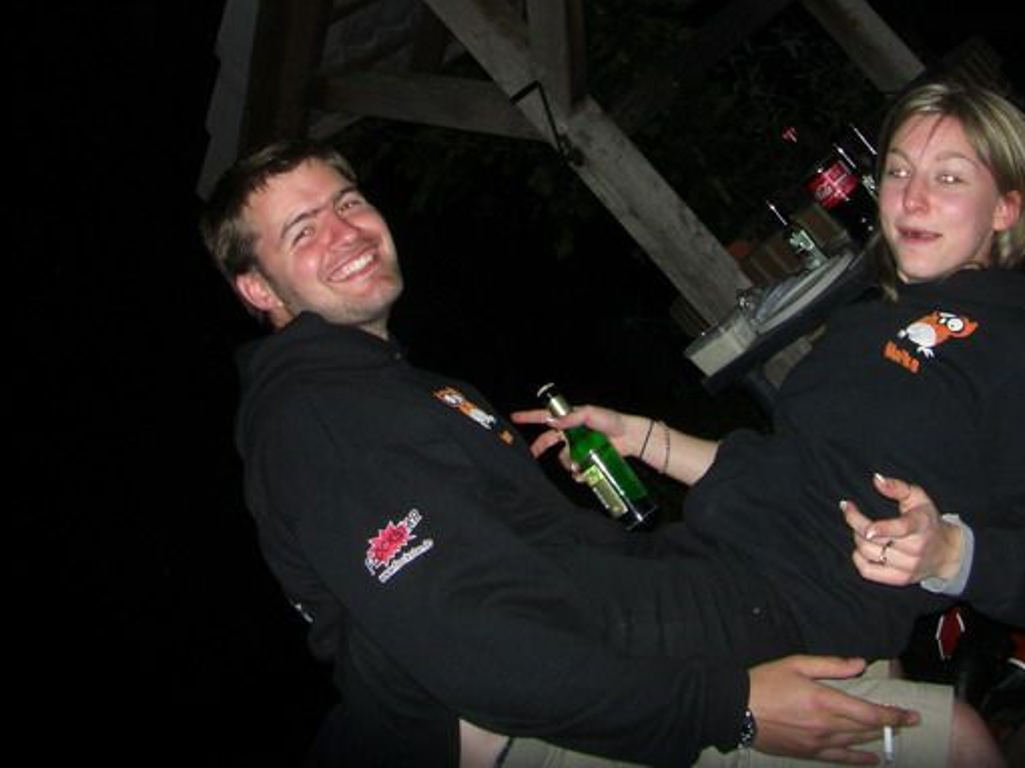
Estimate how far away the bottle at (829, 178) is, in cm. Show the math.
Endpoints: (798, 129), (851, 239)
Physical size ≈ 29.5 cm
Apparent size = √((851 − 798)² + (239 − 129)²) = 122 px
Focal length ≈ 1410 px
Distance from the camera = focal length × physical size ÷ apparent size = 1410 × 29.5 ÷ 122 = 340.9 cm
